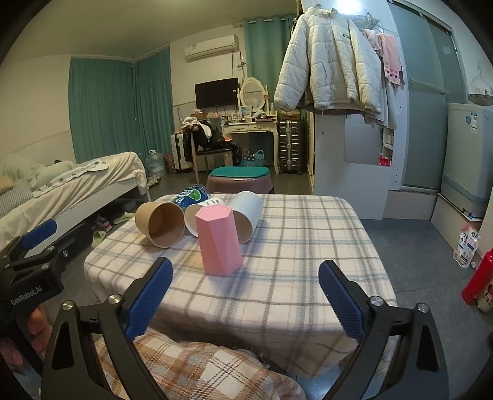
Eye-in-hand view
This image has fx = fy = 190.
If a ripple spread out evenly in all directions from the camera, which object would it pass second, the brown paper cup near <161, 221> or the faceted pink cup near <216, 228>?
the brown paper cup
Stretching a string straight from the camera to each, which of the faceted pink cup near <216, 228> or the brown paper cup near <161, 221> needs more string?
the brown paper cup
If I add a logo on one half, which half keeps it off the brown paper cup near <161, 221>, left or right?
right
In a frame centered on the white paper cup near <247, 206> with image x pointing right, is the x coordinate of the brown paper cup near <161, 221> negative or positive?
negative
